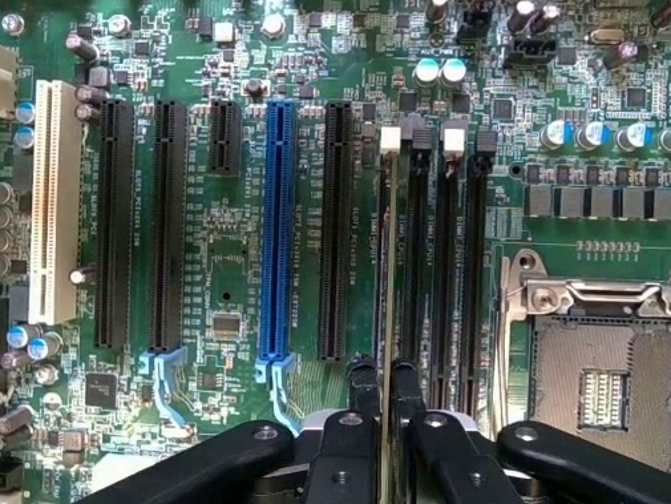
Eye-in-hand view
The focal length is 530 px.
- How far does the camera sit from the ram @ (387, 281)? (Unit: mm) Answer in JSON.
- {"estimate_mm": 182}
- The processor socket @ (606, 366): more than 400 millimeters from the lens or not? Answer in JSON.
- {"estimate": false}
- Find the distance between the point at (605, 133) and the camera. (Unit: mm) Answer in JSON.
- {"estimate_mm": 174}
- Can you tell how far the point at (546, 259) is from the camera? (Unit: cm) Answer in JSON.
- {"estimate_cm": 18.4}
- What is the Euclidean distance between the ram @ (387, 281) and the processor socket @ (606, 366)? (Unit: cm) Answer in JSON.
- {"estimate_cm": 8.2}
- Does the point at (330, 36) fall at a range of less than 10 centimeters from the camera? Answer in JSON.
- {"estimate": false}
